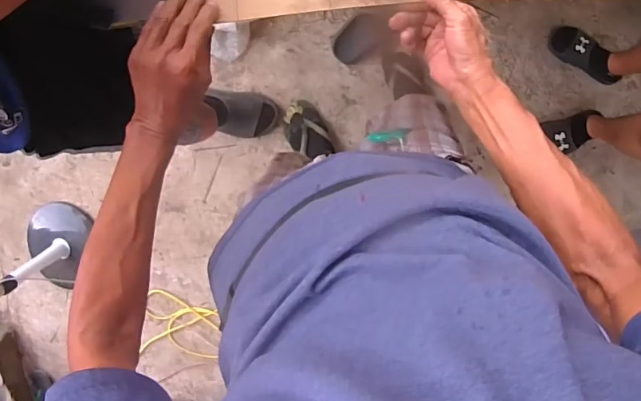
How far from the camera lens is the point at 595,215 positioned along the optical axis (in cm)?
40.0

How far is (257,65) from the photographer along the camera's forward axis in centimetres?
130.3

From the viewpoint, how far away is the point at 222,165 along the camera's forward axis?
4.476ft

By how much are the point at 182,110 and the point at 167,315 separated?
3.617 ft

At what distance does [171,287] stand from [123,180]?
101.7 centimetres

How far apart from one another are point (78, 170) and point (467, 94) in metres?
1.223

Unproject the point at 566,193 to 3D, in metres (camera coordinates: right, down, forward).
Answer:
(0.227, 0.001, 0.417)

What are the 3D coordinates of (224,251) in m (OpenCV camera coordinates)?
(-0.100, 0.055, 0.507)

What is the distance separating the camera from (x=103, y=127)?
2.074ft

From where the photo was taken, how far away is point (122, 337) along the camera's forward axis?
41.8cm

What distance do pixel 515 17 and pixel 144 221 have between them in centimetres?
124.2

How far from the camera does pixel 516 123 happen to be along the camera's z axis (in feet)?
1.479

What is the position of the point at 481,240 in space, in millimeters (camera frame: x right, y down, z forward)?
(118, 32, 349)

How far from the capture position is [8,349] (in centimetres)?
135.9

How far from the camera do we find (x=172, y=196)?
1371 millimetres

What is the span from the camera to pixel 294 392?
0.279m

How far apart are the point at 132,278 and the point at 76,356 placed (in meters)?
0.097
